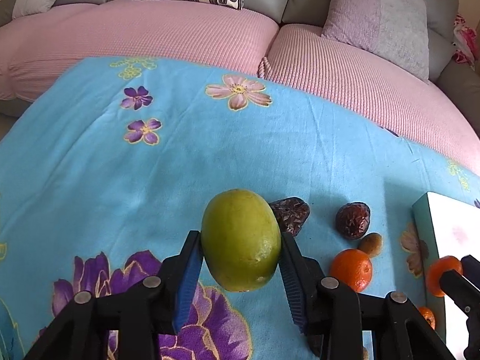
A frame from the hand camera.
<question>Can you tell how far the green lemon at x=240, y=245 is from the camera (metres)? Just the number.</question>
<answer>0.094</answer>
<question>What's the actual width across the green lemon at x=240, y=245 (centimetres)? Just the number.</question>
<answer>3.6</answer>
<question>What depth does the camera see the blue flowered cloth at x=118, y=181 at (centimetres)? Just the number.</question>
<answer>19.4</answer>
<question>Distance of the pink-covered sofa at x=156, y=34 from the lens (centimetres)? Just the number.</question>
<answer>40.7</answer>
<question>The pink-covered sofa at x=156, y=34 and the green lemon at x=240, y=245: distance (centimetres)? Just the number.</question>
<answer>47.7</answer>
